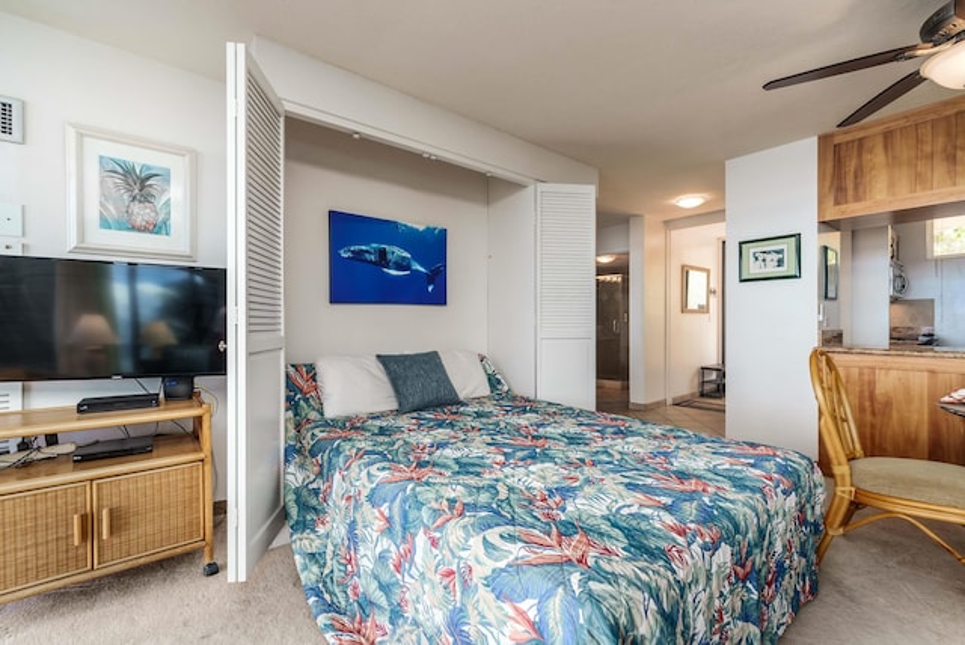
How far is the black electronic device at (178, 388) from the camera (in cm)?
213.9
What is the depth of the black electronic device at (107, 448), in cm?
188.1
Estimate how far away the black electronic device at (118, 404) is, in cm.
192.4
